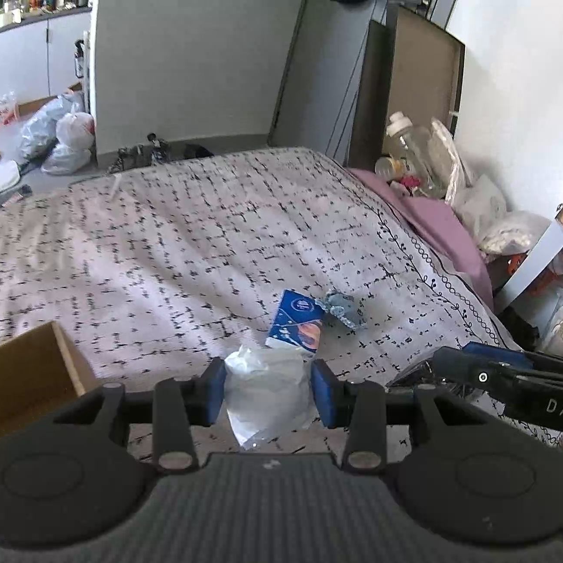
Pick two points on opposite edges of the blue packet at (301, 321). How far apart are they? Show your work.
Physical size ≈ 5.1 cm
Endpoints: (274, 316), (321, 326)
Size in pixels = sqrt((321 - 274)^2 + (326 - 316)^2) = 48 px
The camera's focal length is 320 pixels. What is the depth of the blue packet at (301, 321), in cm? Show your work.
Distance from the camera = focal length * physical size / size in pixels = 320 * 5.1 / 48 = 34.0 cm
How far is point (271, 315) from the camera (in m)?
0.37
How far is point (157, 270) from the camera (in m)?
0.37
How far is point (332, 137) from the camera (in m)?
1.27
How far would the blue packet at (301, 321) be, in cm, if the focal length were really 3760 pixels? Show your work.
Distance from the camera = focal length * physical size / size in pixels = 3760 * 5.1 / 48 = 399.5 cm
